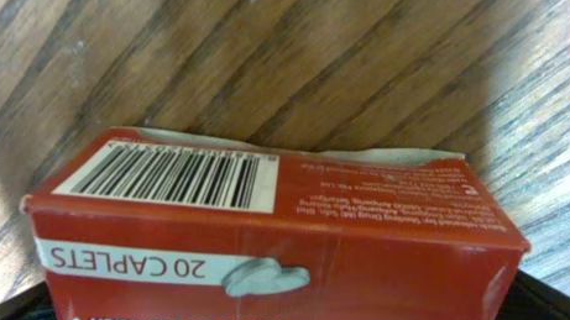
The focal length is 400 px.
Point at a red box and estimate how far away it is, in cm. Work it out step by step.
Pixel: (234, 252)
Edge pixels: (37, 245), (527, 245)
Apparent span = 527 - 37 = 490 px
True span ≈ 7.2 cm
Distance from the camera = focal length · true span / apparent span = 400 · 7.2 / 490 = 5.9 cm
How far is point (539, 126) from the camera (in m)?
0.08
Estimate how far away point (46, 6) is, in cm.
7.1
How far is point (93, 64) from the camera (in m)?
0.07
